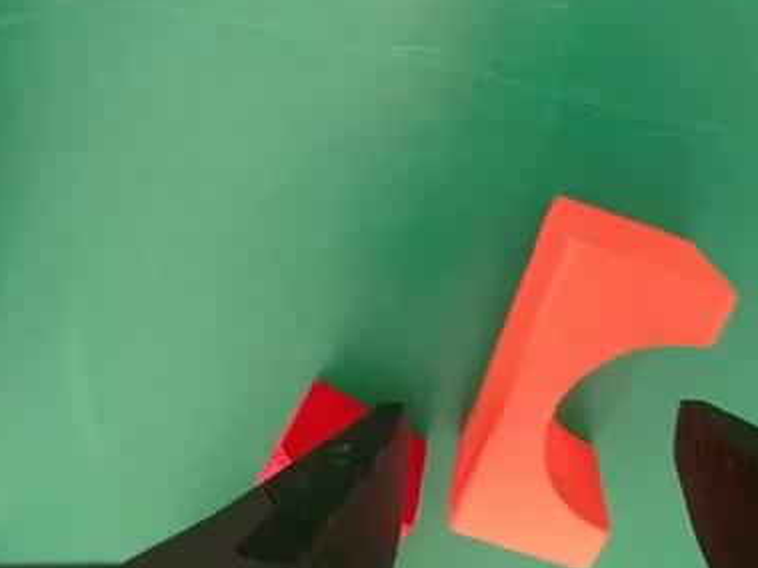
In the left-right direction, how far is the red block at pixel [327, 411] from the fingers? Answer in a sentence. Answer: The lateral move that lines the hand up with the red block at pixel [327, 411] is 4.0 cm to the left.
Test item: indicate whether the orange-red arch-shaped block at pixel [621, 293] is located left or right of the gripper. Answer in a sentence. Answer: To line up with the orange-red arch-shaped block at pixel [621, 293], the gripper must shift right.
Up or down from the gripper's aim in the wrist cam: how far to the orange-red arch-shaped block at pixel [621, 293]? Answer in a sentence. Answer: For the arm to point straight at the orange-red arch-shaped block at pixel [621, 293], its up/down shift in the gripper's own frame is 2.6 cm up.
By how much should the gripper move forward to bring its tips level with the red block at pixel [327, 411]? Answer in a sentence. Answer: The approach-axis offset between the TCP and the red block at pixel [327, 411] is 1.9 cm.
